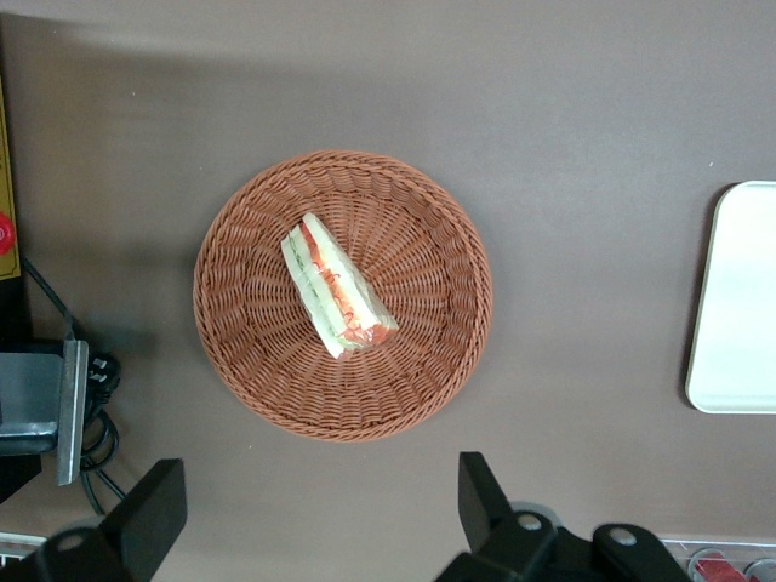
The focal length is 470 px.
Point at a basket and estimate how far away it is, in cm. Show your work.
Position in the image: (405, 233)
Opposite edges: (194, 295), (491, 295)
Size in pixels = 491 - 194 = 297 px
Physical size ~ 29.1 cm
Distance = focal length * physical size / size in pixels = 470 * 29.1 / 297 = 46.1 cm
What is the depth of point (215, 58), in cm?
46.5
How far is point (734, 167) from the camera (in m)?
0.500
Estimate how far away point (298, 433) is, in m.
0.495
